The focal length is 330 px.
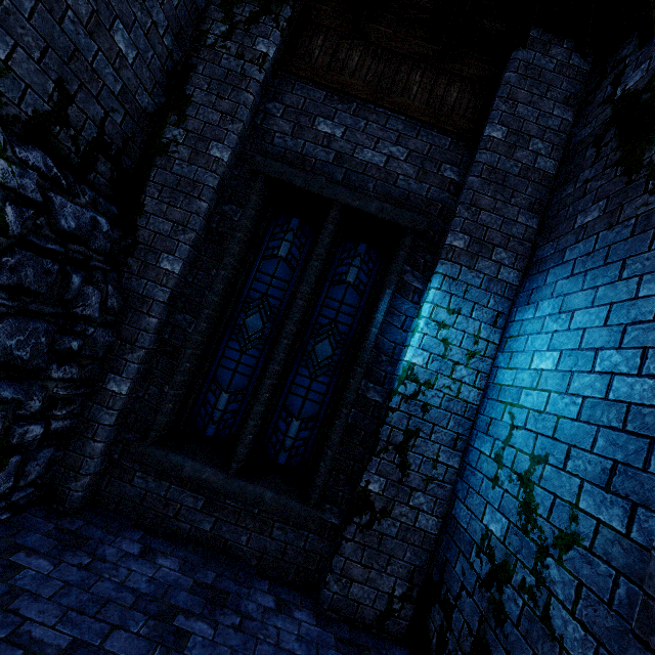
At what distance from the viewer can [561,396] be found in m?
2.74

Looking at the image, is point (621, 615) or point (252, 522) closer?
point (621, 615)

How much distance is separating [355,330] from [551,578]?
299 cm

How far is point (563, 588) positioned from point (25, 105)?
537 centimetres

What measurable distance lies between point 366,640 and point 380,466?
5.57 feet

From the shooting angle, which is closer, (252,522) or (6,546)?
(6,546)

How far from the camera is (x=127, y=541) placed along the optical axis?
3.45m

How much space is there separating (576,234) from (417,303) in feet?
5.71

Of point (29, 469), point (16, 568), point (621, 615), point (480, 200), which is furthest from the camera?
point (480, 200)

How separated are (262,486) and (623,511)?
323 centimetres

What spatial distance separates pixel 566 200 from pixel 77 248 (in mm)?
5253

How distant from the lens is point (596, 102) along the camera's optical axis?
3.92 m

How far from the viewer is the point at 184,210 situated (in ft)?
12.7

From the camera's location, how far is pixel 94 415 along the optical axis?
3.64 meters

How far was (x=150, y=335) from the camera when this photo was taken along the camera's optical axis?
378 cm

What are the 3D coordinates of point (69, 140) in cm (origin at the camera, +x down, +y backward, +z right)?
(-180, -315, -249)

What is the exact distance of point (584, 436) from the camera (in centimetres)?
238

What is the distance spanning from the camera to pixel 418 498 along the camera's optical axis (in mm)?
3627

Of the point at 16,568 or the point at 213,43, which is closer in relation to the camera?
the point at 16,568

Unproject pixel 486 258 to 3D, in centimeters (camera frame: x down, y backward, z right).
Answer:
(-82, -390, 190)

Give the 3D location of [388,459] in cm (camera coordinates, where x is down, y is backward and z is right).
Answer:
(147, -366, 68)

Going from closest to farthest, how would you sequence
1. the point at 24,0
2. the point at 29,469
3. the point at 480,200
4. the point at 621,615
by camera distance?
1. the point at 621,615
2. the point at 24,0
3. the point at 29,469
4. the point at 480,200

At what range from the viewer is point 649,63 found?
323 centimetres
